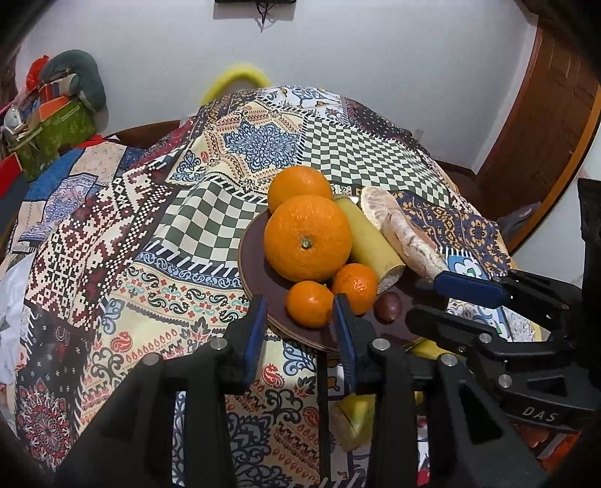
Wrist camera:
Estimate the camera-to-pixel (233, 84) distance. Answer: 103.0 cm
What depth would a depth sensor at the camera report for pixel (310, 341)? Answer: 13.4 cm
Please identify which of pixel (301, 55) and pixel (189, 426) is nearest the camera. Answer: pixel (189, 426)
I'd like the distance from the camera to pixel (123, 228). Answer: 17.7 cm
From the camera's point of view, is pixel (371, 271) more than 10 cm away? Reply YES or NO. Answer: YES
